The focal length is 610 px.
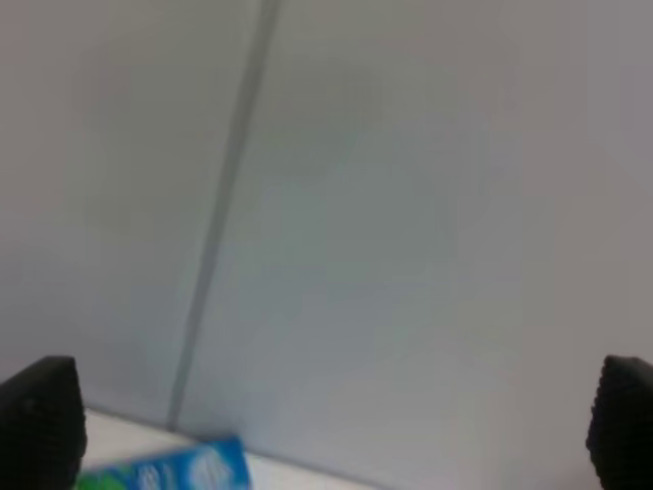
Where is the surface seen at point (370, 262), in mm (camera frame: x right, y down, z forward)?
(35, 11, 459)

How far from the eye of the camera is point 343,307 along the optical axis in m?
0.494

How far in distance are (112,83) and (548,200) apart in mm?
288

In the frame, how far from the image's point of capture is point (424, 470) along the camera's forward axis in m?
0.645

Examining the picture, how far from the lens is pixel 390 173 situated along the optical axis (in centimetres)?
40.5

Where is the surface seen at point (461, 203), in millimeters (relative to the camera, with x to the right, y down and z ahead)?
(92, -30, 413)

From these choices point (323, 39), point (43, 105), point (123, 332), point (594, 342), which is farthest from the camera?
point (123, 332)

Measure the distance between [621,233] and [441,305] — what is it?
13.7cm

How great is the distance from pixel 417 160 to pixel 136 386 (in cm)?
38.0

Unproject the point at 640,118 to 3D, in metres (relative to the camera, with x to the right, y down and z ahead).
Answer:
(0.182, -0.075, 0.357)

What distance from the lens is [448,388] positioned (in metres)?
0.544

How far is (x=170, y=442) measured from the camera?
0.640 m

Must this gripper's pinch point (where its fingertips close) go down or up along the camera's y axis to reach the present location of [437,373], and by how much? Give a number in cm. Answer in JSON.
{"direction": "down", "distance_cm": 7.7}

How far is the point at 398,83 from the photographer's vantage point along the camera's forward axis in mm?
363

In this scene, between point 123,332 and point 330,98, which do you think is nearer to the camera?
point 330,98

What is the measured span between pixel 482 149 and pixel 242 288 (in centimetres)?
21.9

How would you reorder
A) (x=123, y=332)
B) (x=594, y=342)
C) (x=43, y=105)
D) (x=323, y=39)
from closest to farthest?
(x=323, y=39) < (x=43, y=105) < (x=594, y=342) < (x=123, y=332)

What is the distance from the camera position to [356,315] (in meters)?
0.498

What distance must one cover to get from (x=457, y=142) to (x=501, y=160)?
0.031m

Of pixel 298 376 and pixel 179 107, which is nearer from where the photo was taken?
pixel 179 107

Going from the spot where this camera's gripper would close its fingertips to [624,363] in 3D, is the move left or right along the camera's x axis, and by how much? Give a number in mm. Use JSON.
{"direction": "right", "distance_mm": 50}

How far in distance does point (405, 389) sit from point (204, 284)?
20.3 centimetres

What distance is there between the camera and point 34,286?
0.530 meters

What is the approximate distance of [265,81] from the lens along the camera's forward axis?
0.375 metres

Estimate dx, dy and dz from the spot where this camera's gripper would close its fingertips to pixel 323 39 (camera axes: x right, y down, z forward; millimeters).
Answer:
(-5, -150, 232)

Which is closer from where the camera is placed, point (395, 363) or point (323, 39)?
point (323, 39)

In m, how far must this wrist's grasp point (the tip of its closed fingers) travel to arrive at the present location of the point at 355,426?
0.508
